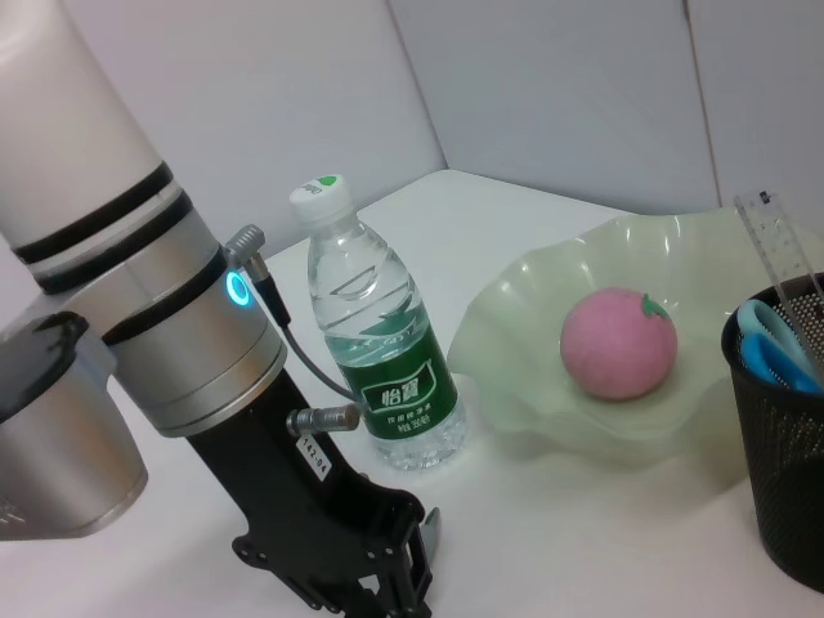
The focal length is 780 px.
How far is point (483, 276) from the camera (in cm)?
65.0
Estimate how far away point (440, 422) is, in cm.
44.6
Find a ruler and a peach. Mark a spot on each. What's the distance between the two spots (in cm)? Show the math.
Ruler: at (771, 237), depth ≈ 31.0 cm
Peach: at (618, 343), depth ≈ 42.4 cm
Difference in the image plane ≈ 5.6 cm
Depth difference = 42.4 − 31.0 = 11.4 cm
Total distance = √(difference in the image plane² + depth difference²) = √(5.6² + 11.4²) = 12.7 cm
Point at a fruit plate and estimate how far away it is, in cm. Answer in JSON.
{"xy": [515, 335], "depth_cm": 49.3}
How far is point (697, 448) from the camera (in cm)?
40.0
